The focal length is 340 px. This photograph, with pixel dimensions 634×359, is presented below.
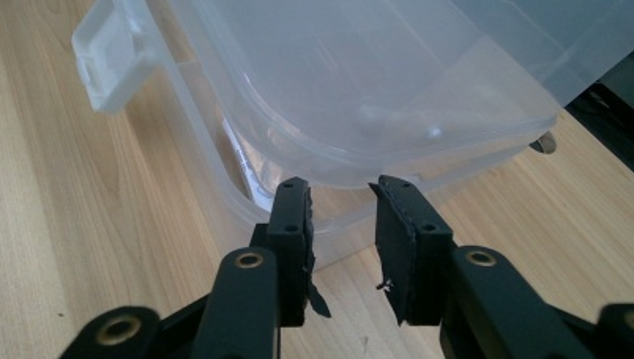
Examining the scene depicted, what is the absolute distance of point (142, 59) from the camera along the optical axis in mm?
174

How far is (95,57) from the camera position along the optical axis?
204mm

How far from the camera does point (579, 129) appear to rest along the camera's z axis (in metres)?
0.40

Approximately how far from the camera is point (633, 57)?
4.125ft

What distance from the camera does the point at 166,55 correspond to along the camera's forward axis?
16.5 cm

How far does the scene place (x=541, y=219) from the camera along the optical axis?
0.30 meters

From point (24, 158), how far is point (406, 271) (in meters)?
0.25

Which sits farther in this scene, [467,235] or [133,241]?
[467,235]

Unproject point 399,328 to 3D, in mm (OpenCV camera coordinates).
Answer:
(53, 96, 221)

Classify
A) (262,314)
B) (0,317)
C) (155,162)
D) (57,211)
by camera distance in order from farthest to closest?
(155,162) > (57,211) > (0,317) > (262,314)

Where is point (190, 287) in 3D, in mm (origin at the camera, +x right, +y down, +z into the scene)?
(-75, 64, 201)

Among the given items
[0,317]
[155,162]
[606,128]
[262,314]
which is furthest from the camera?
[606,128]

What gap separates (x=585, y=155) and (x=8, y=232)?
0.51 meters

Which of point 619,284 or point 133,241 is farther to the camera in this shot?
point 619,284

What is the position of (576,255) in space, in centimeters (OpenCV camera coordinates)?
(22.2, 6.5, 29.2)

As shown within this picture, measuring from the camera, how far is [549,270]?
0.28 metres

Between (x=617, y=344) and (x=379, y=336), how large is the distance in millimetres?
176

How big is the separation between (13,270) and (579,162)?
48.2 cm

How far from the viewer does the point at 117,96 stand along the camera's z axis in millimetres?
186

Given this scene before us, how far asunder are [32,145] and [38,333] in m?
0.12

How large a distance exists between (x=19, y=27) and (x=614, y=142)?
2.08m

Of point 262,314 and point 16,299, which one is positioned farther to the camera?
point 16,299

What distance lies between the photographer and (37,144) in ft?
0.73
